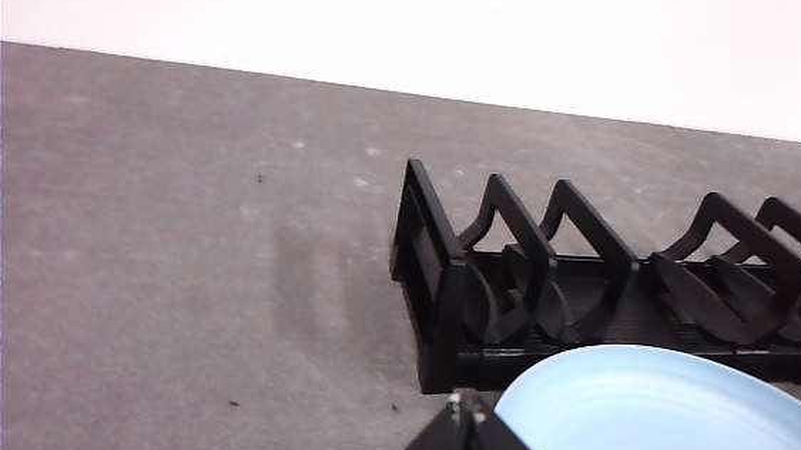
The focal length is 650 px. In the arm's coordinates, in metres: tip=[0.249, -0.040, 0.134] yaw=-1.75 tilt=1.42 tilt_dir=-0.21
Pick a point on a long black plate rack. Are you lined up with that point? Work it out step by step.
Long black plate rack: pixel (777, 314)
Spot straight below the gripper: below the image
Error right in the image ≈ 0.198 m
Error up in the image ≈ 0.219 m
Image right, in the arm's axes = (cos(yaw), sin(yaw)) = (cos(-1.75), sin(-1.75)) = (-0.178, -0.984)
Image up, in the arm's axes = (-sin(yaw), cos(yaw)) = (0.984, -0.178)
Move = error right · image right + error up · image up = 0.198 · (-0.178, -0.984) + 0.219 · (0.984, -0.178) = (0.180, -0.234) m
Target = tip + move = (0.249, -0.040) + (0.180, -0.234) = (0.429, -0.274) m
Length of the move = √(0.180² + (-0.234)²) = 0.295 m
Lined up (within 0.02 m)? 0.295 ≥ 0.02, so no
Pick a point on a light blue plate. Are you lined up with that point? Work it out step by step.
Light blue plate: pixel (689, 449)
Spot straight below the gripper: below the image
Error right in the image ≈ 0.138 m
Error up in the image ≈ 0.145 m
Image right, in the arm's axes = (cos(yaw), sin(yaw)) = (cos(-1.75), sin(-1.75)) = (-0.178, -0.984)
Image up, in the arm's axes = (-sin(yaw), cos(yaw)) = (0.984, -0.178)
Move = error right · image right + error up · image up = 0.138 · (-0.178, -0.984) + 0.145 · (0.984, -0.178) = (0.118, -0.162) m
Target = tip + move = (0.249, -0.040) + (0.118, -0.162) = (0.367, -0.202) m
Length of the move = √(0.118² + (-0.162)²) = 0.200 m
Lined up (within 0.02 m)? 0.200 ≥ 0.02, so no
